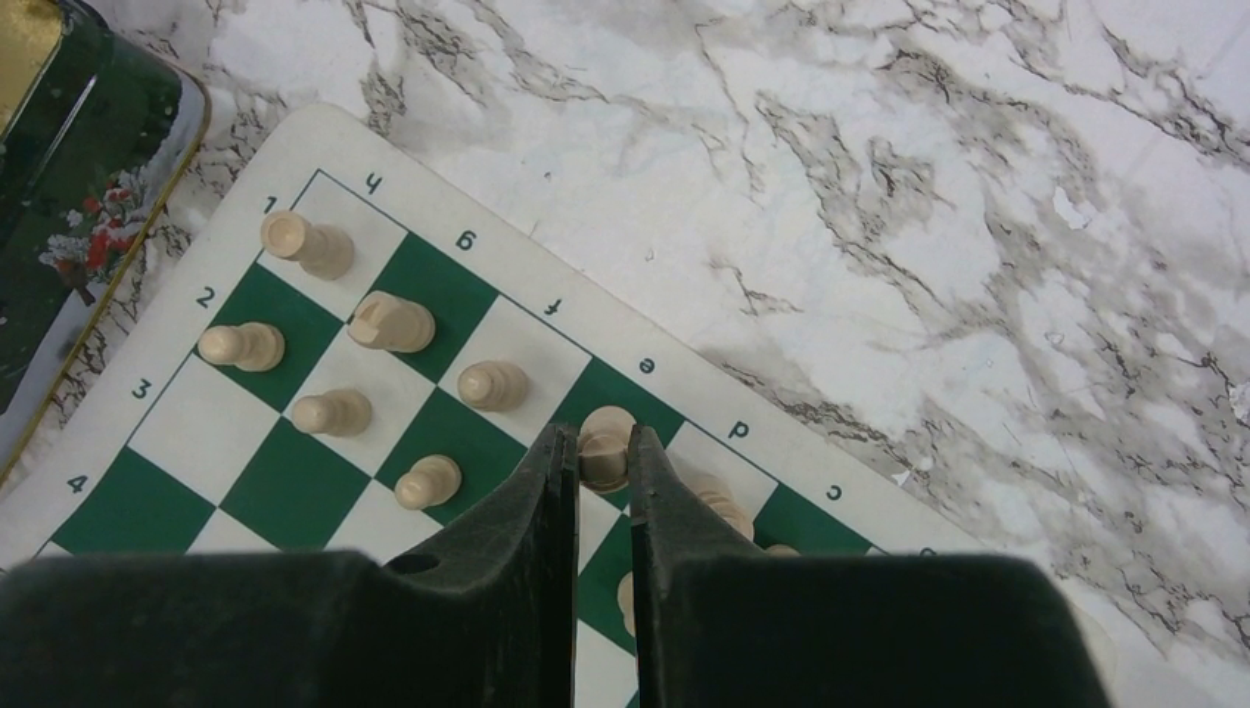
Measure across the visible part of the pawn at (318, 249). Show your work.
Real size ≈ 3.2 cm
Edges: (261, 229), (353, 262)
Apparent size = √((353 - 261)² + (262 - 229)²) = 98 px
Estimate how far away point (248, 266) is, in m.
0.212
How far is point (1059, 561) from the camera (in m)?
0.212
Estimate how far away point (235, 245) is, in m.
0.213
